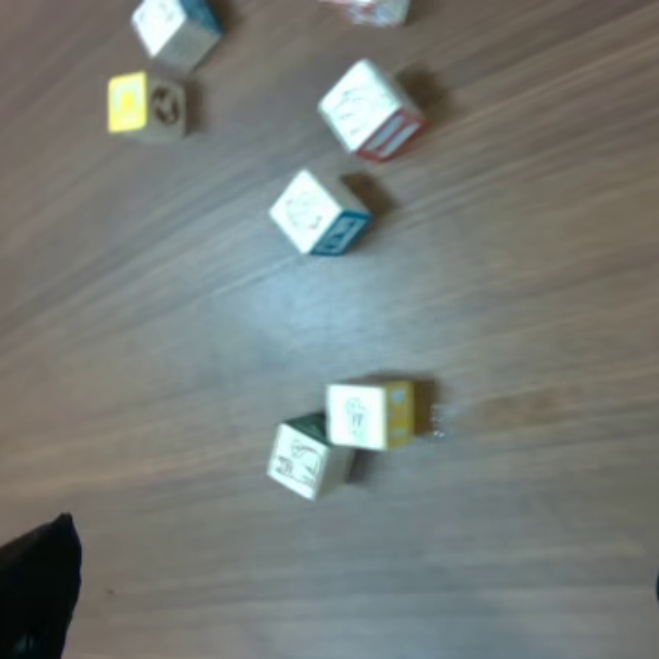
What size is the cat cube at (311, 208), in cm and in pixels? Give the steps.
Real size ≈ 4.2 cm
Edge pixels: (289, 186), (350, 246)
Size in pixels = sqrt((350 - 289)^2 + (246 - 186)^2) = 86 px
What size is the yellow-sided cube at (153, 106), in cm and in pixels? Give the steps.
Real size ≈ 4.2 cm
Edge pixels: (108, 106), (184, 106)
Size in pixels = 184 - 108 = 76 px
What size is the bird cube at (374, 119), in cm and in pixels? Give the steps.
Real size ≈ 4.1 cm
Edge pixels: (339, 84), (402, 147)
Size in pixels = sqrt((402 - 339)^2 + (147 - 84)^2) = 89 px
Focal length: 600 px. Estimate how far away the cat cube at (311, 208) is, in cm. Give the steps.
Depth = focal length * real size / size in pixels = 600 * 4.2 / 86 = 29.3 cm
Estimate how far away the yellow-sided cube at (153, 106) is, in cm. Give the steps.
Depth = focal length * real size / size in pixels = 600 * 4.2 / 76 = 33.2 cm
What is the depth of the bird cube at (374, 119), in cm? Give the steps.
Depth = focal length * real size / size in pixels = 600 * 4.1 / 89 = 27.6 cm
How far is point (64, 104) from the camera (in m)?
0.408
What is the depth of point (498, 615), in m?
0.288
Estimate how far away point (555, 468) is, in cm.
27.0
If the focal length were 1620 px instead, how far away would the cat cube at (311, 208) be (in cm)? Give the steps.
Depth = focal length * real size / size in pixels = 1620 * 4.2 / 86 = 79.1 cm
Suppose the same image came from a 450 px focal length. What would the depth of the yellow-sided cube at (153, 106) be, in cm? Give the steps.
Depth = focal length * real size / size in pixels = 450 * 4.2 / 76 = 24.9 cm
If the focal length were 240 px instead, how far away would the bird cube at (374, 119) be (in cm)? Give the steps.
Depth = focal length * real size / size in pixels = 240 * 4.1 / 89 = 11.1 cm
